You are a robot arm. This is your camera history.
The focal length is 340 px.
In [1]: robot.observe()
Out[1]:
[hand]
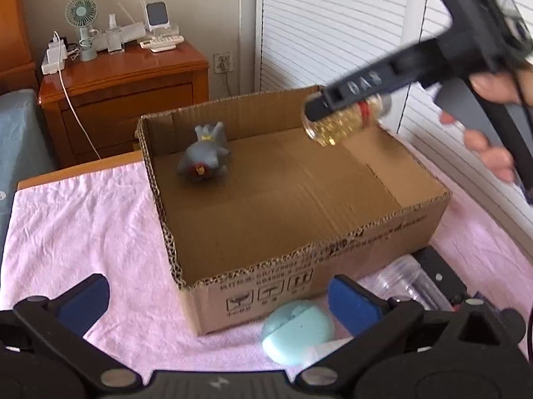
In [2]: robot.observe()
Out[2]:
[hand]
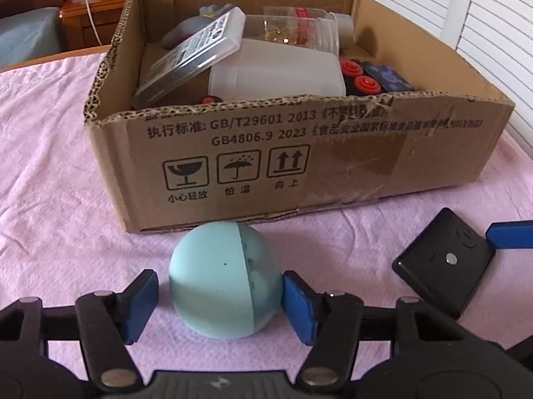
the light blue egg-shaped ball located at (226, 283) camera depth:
135 millimetres.
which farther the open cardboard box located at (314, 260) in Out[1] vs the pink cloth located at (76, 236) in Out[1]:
The pink cloth.
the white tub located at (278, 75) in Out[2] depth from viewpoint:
195 millimetres.
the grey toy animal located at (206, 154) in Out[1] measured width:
49 millimetres.
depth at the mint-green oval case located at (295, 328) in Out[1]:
239 millimetres.
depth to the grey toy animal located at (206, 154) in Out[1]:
349 millimetres.
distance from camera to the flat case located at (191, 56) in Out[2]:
197 millimetres.
